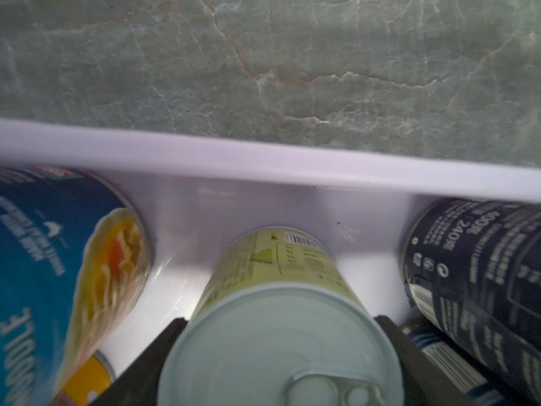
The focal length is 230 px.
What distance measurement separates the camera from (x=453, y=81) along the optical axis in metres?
0.122

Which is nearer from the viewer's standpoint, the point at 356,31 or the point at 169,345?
the point at 169,345

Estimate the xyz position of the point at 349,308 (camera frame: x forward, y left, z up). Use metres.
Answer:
(0.065, -0.023, -0.028)

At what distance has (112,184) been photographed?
0.383ft

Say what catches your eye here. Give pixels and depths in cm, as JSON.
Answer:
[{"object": "blue-labelled can", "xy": [19, 264], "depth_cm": 6.3}, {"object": "dark-labelled can", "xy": [510, 267], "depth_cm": 7.7}]

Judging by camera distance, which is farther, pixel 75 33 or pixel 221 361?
pixel 75 33

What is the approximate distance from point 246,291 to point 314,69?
0.106 m

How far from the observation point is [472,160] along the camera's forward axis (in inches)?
5.13

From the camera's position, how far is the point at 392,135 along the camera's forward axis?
0.125m

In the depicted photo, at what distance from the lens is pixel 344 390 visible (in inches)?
2.66

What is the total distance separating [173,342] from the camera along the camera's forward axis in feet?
0.270

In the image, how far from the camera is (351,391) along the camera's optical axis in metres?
0.067

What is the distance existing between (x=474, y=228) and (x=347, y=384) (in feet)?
0.263

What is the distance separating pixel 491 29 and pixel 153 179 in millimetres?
196

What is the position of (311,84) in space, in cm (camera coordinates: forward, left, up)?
(11.7, -2.1, 5.8)

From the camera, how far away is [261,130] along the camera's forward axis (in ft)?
0.392

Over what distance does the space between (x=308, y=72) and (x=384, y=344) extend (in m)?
0.114
